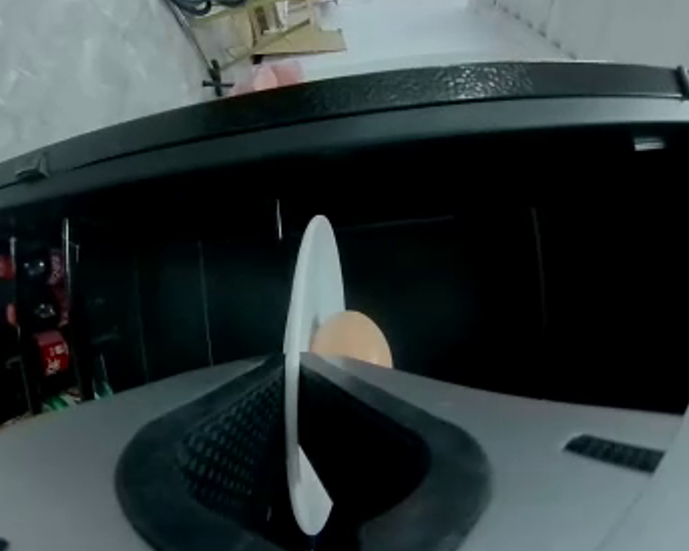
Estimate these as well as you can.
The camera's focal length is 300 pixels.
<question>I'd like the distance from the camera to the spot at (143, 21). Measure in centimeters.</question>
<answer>Its depth is about 77.1 cm.</answer>
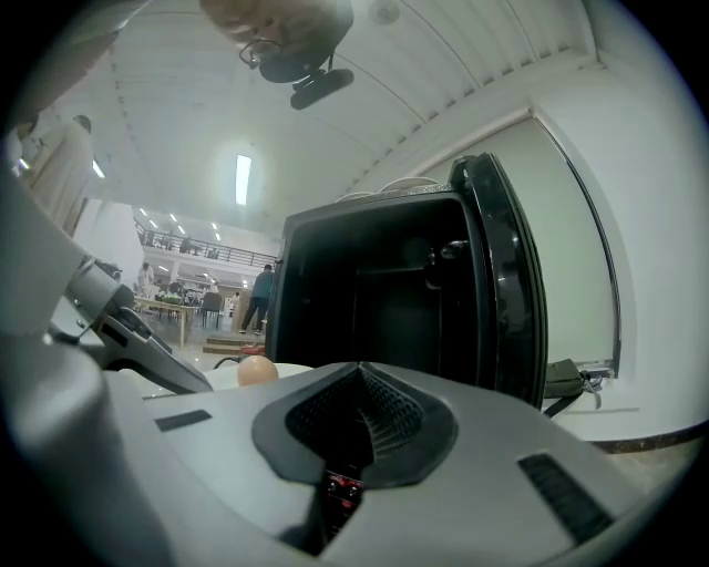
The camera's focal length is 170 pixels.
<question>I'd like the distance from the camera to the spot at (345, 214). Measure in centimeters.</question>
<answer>Its depth is about 28.1 cm.</answer>
